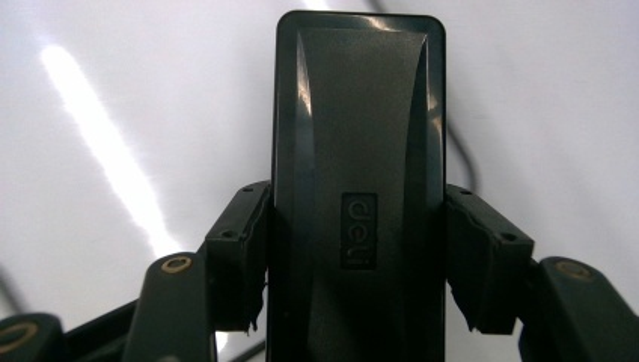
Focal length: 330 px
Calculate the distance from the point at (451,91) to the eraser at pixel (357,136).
roughly 7.4 centimeters
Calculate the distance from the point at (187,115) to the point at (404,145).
roughly 8.0 centimeters
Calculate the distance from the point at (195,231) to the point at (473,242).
roughly 9.0 centimeters
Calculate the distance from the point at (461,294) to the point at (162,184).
roughly 10.0 centimeters
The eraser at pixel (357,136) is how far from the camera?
Roughly 7.9 centimeters from the viewpoint.
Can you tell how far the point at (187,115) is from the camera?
11.8 centimeters.
